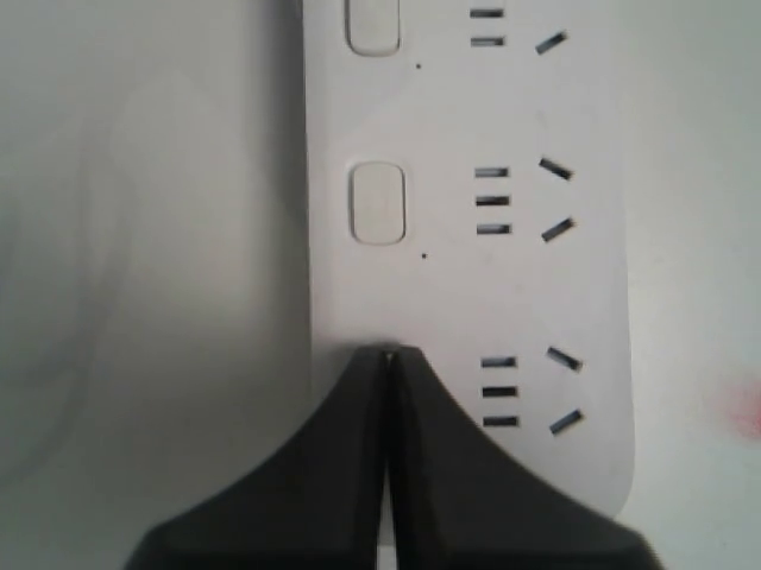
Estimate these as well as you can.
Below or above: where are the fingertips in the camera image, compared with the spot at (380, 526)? Above.
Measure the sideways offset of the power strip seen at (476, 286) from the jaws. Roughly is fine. Right 2 cm.
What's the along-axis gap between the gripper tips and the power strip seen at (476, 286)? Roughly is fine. 2 cm.
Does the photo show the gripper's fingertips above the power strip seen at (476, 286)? No.
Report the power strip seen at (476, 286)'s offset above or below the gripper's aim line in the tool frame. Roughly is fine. Up 2 cm.
